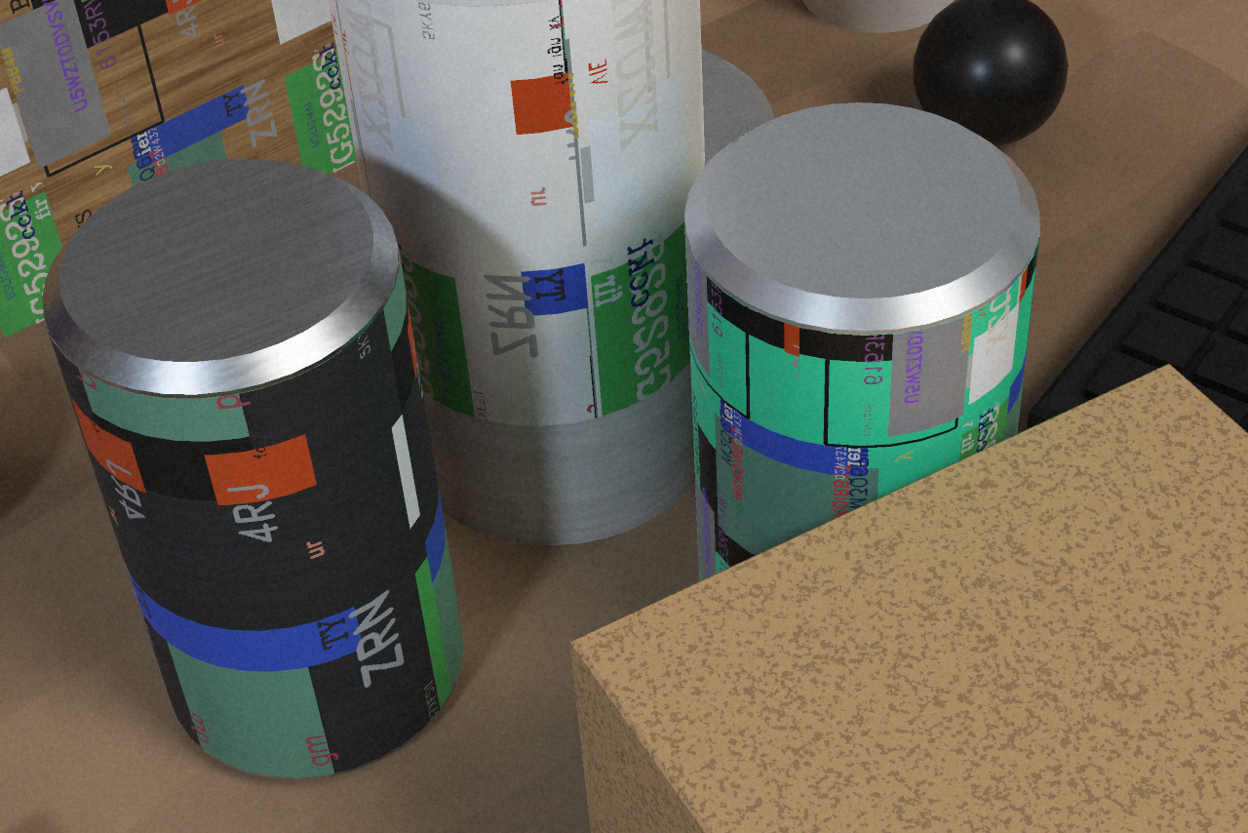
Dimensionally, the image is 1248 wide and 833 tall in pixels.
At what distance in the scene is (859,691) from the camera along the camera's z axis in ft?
1.138

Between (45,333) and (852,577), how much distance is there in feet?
0.911

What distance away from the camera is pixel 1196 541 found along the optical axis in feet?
1.203

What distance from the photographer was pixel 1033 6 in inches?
22.49

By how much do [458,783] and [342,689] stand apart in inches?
1.48

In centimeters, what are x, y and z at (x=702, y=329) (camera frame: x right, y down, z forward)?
(1.5, -1.6, 39.2)

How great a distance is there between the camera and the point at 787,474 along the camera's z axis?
1.299 feet

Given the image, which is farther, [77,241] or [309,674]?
[309,674]

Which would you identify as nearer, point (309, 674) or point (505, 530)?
point (309, 674)

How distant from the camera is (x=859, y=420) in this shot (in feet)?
1.249

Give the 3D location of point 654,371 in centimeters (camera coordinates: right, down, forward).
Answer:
(0.7, -1.0, 46.5)

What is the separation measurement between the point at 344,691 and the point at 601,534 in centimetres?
8.9

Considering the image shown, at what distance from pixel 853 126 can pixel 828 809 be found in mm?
138

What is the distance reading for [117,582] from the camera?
1.610 ft

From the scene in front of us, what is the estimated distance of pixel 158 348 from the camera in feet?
1.199

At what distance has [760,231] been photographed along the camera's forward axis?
38.0 centimetres

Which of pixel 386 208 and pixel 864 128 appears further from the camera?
pixel 386 208
